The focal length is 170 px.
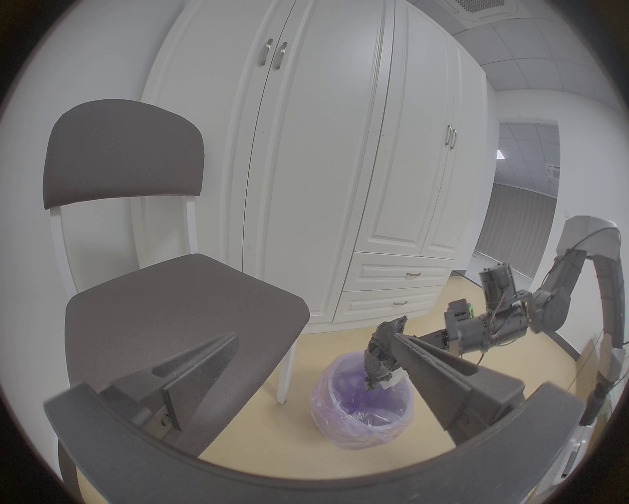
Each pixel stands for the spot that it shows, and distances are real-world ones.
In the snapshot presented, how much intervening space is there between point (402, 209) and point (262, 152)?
0.558 m

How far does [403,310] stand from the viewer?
0.912m

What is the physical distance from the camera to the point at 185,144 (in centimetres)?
30.6

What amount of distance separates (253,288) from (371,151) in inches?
21.86

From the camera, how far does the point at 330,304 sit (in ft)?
2.384

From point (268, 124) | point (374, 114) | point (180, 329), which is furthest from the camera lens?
point (374, 114)

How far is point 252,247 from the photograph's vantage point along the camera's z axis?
0.538m

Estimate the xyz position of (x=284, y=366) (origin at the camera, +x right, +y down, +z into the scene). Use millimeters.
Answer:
(-73, 280, 367)

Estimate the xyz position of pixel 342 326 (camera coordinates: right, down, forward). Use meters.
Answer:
(0.144, 0.377, 0.820)

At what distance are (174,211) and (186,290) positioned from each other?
30.9 centimetres

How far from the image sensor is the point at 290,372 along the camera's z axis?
0.389 metres

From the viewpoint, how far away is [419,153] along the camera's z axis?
0.557m

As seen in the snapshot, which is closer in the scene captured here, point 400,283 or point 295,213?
point 295,213

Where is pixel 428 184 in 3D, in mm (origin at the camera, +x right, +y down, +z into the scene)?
(496, -296, 624)

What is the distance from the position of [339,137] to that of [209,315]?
57.1cm

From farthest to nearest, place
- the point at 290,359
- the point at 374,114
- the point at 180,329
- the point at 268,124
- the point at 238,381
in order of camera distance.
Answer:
the point at 374,114, the point at 268,124, the point at 290,359, the point at 180,329, the point at 238,381

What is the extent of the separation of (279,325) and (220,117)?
1.780 ft

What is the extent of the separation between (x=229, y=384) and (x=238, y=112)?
594 mm

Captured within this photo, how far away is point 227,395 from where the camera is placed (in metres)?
0.132

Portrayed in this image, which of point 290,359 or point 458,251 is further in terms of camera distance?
point 458,251

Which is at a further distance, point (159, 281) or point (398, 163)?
point (398, 163)

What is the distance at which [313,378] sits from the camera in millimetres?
563

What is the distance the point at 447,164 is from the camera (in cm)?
61.2
